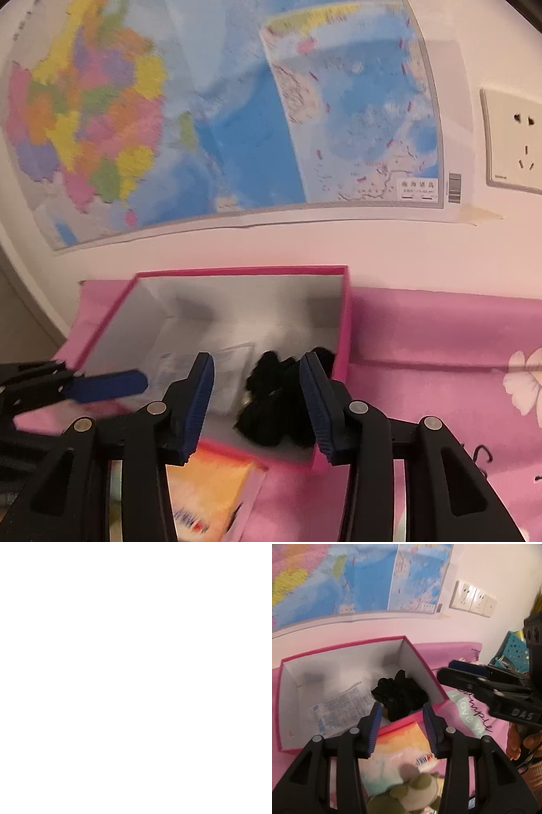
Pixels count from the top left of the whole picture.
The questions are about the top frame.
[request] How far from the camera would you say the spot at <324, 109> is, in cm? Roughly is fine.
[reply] Approx. 18 centimeters
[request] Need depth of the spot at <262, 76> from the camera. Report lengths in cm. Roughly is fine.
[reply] Approx. 18 centimeters
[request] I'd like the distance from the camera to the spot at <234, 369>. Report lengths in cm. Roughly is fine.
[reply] Approx. 27 centimeters
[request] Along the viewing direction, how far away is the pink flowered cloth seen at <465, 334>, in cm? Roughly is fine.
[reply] Approx. 21 centimeters
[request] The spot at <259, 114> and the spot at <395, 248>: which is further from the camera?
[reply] The spot at <395, 248>
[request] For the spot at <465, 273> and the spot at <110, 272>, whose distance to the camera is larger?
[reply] The spot at <110, 272>
